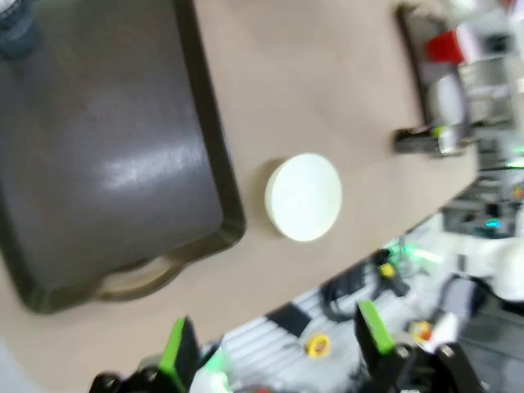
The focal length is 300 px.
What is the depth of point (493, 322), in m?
2.634
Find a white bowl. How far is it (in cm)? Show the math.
Pixel: (304, 197)
Edge pixels: (303, 153), (303, 241)
Size in the image = 241 - 153 = 88 px
True size: about 11.0 cm
Depth = focal length * true size / size in the image = 300 * 11.0 / 88 = 37.5 cm
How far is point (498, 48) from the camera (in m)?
2.230
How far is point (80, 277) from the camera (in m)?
0.283
